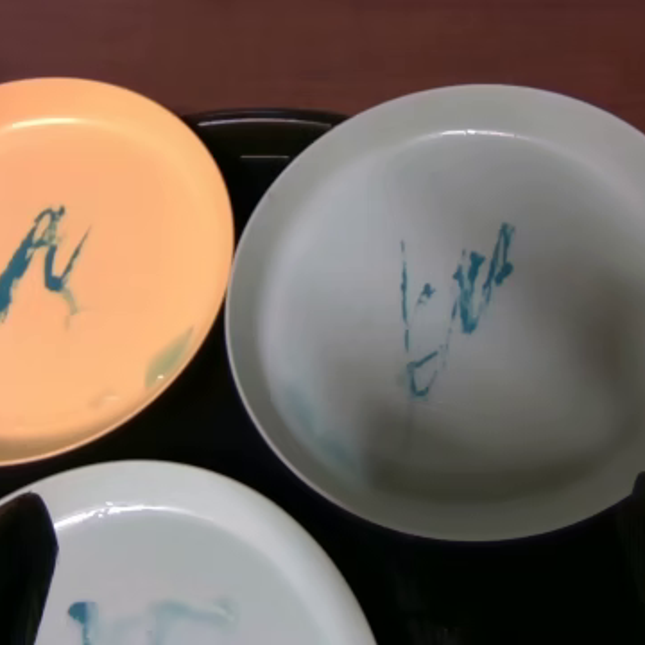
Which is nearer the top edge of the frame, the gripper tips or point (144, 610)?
The gripper tips.
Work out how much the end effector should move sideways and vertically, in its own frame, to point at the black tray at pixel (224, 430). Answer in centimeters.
3.9 cm left and 6.4 cm down.
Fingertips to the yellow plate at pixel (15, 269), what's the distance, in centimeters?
Around 22.3 cm.
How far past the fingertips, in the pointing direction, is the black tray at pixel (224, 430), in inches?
Around 4.7 in.
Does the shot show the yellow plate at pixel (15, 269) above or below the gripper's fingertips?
Above.
